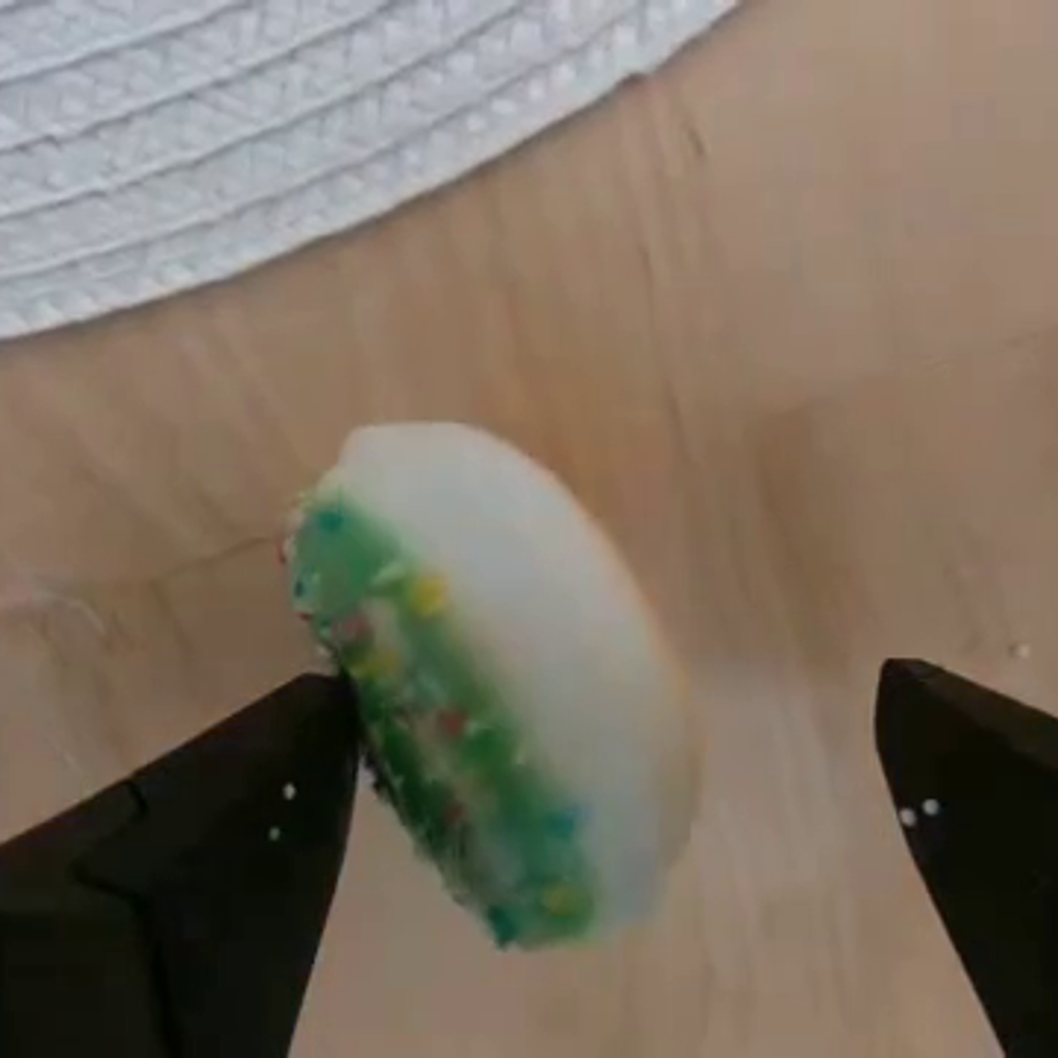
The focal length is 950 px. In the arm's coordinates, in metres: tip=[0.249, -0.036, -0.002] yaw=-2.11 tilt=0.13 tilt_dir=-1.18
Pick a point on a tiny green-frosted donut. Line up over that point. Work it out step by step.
Tiny green-frosted donut: at (462, 589)
Where the gripper would land: (620, 695)
Offset right in the picture ≈ -0.018 m
Offset up in the picture ≈ 0.018 m
Picture right, in the arm's axes = (cos(yaw), sin(yaw)) = (cos(-2.11), sin(-2.11)) = (-0.513, -0.858)
Picture up, in the arm's axes = (-sin(yaw), cos(yaw)) = (0.858, -0.513)
Move = offset right × picture right + offset up × picture up = -0.018 × (-0.513, -0.858) + 0.018 × (0.858, -0.513) = (0.025, 0.006) m
Goal = tip + move = (0.249, -0.036) + (0.025, 0.006) = (0.274, -0.030) m
Distance to move = √(0.025² + 0.006²) = 0.026 m
Already lined up (within 0.02 m)? 0.026 ≥ 0.02, so no
